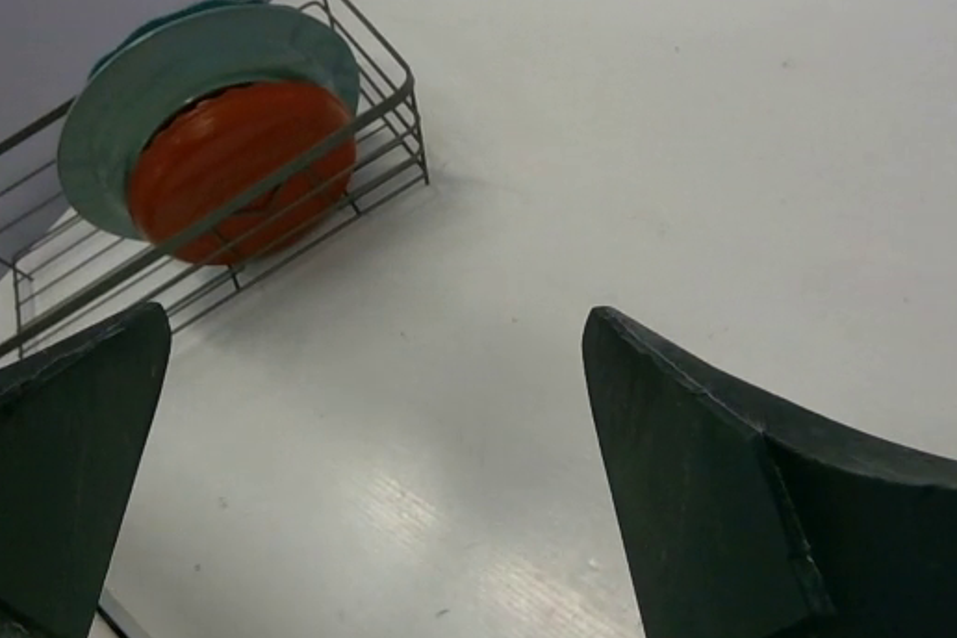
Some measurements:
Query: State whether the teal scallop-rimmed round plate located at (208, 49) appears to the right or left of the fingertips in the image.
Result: Left
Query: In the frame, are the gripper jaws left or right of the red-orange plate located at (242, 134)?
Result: Right
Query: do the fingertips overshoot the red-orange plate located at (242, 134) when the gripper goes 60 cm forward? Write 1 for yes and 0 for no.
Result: 1
